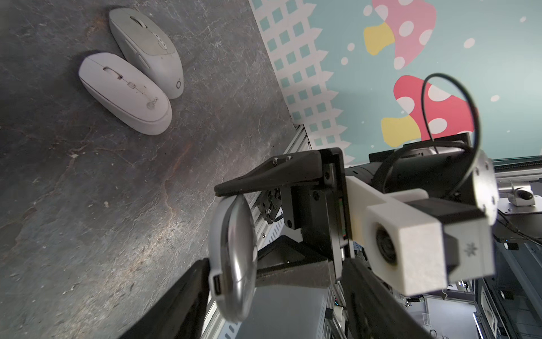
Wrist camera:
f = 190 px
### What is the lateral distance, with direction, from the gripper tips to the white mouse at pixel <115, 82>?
17.7 cm left or so.

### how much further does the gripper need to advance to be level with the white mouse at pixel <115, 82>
Around 16.6 cm forward.

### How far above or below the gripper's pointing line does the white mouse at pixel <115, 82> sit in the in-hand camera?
About 6.8 cm up.

